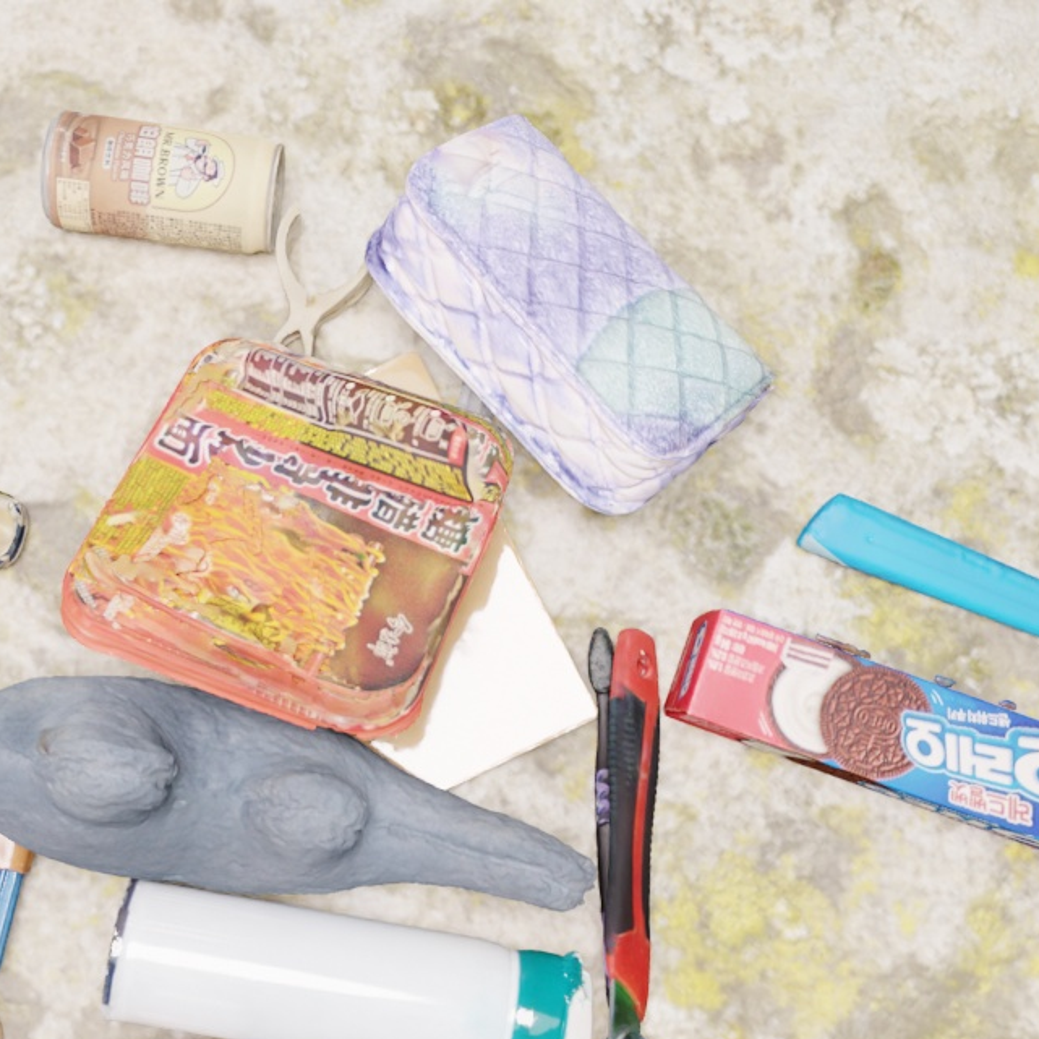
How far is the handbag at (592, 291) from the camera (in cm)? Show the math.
Opposite edges: (414, 162), (703, 453)
Real size ≈ 20.0 cm
Apparent size = √((703 - 414)² + (453 - 162)²) = 410 px
Focal length ≈ 1490 px
Depth = focal length · real size / apparent size = 1490 · 20.0 / 410 = 72.7 cm
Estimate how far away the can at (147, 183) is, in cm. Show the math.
Opposite edges: (41, 167), (277, 200)
Real size ≈ 12.0 cm
Apparent size = √((277 - 41)² + (200 - 167)²) = 238 px
Depth = focal length · real size / apparent size = 1490 · 12.0 / 238 = 75.1 cm
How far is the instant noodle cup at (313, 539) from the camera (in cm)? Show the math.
Opposite edges: (127, 467), (462, 599)
Real size ≈ 16.4 cm
Apparent size = √((462 - 127)² + (599 - 467)²) = 360 px
Depth = focal length · real size / apparent size = 1490 · 16.4 / 360 = 67.9 cm
